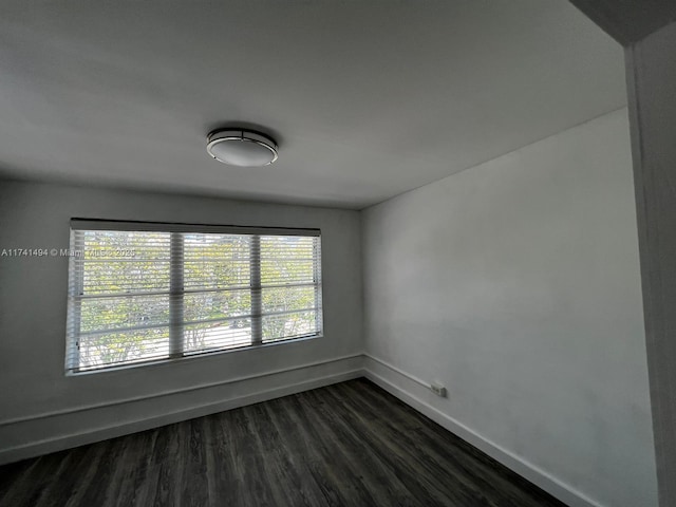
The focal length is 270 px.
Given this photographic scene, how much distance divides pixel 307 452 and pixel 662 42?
2.71 metres

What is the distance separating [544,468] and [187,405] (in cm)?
299

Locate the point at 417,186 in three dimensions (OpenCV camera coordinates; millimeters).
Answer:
(799, -672, 2707)

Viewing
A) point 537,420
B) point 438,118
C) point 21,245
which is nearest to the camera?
point 438,118

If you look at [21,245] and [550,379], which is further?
[21,245]

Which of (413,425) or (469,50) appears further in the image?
(413,425)

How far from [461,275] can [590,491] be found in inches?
56.9

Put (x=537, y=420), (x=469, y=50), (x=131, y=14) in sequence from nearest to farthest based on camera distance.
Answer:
1. (x=131, y=14)
2. (x=469, y=50)
3. (x=537, y=420)

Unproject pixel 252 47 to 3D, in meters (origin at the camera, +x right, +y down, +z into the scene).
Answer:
(-0.30, -0.73, 0.95)

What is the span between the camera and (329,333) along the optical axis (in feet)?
11.4

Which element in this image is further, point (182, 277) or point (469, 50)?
point (182, 277)

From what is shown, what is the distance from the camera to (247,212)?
3.08m

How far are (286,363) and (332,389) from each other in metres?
0.64

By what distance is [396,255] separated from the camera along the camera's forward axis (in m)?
3.05

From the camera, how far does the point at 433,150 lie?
1.87 metres

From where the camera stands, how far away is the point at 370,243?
3520 millimetres

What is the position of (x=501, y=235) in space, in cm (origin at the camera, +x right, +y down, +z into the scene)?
(120, -14, 199)

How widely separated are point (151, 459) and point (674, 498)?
2879mm

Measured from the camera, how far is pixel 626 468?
4.59 feet

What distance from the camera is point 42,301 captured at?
2.27 metres

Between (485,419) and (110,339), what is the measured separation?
331cm

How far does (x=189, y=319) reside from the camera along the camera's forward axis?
2797mm

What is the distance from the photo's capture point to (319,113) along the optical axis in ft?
4.52
